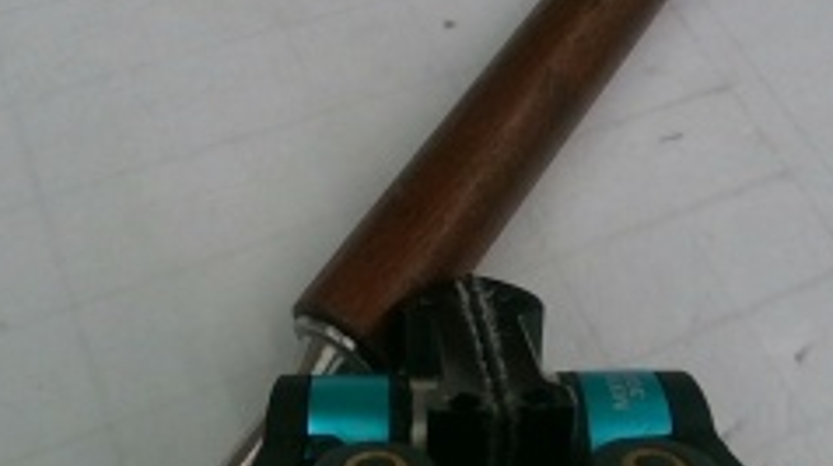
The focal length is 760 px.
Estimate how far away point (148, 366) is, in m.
0.108
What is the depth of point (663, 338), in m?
0.116
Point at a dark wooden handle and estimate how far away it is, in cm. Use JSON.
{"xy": [428, 233], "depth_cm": 9.0}
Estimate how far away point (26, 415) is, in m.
0.105
